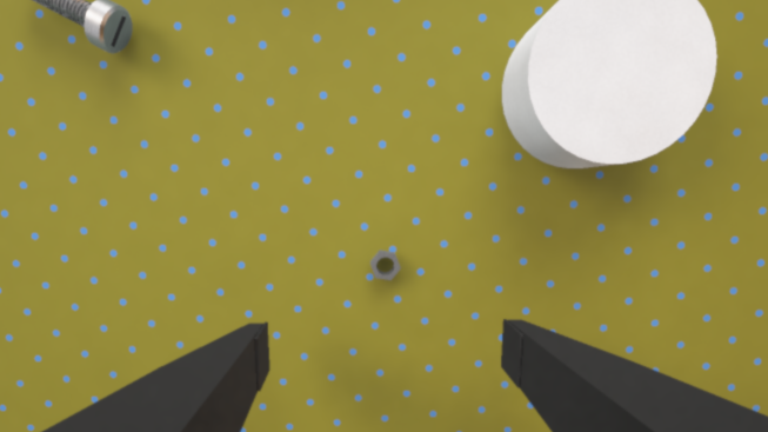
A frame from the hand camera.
From the hand camera's perspective, the nut seen at (392, 271) is offset from the gripper centerline by 2.3 centimetres up.
In the gripper's forward direction, the gap from the tips to the bolt seen at (95, 17) measures 0.7 centimetres.
For the jaws to reach the cap seen at (610, 71), they need to travel 6.4 centimetres to the right, 8.6 centimetres up and 0.8 centimetres back.
The side of the gripper that the bolt seen at (95, 17) is on is the left.
